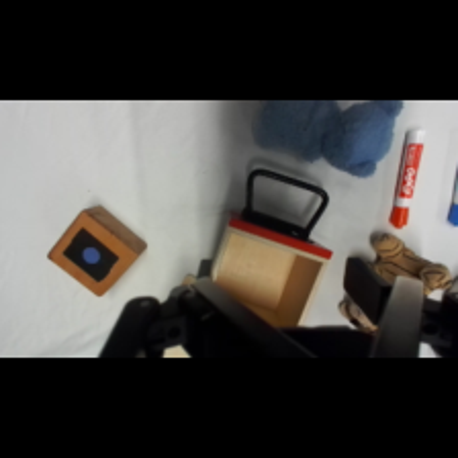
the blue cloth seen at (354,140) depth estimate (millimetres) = 241
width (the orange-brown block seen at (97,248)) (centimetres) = 8.5
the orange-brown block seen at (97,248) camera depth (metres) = 0.325
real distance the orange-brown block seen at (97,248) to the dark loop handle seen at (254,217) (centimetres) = 21.1
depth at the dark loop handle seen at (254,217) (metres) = 0.328
